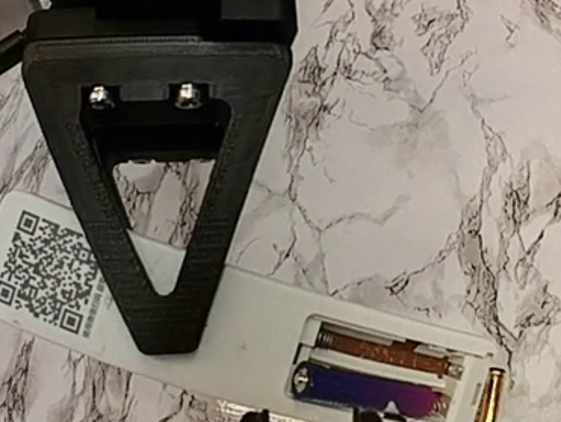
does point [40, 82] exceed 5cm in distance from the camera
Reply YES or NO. YES
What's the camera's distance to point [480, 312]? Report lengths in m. roughly 0.238m
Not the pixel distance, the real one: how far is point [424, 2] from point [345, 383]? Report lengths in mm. roughly 317mm
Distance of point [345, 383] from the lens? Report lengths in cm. roughly 13.2cm
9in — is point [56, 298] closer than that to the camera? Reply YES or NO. YES
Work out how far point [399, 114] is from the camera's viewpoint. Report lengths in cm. roughly 31.5cm
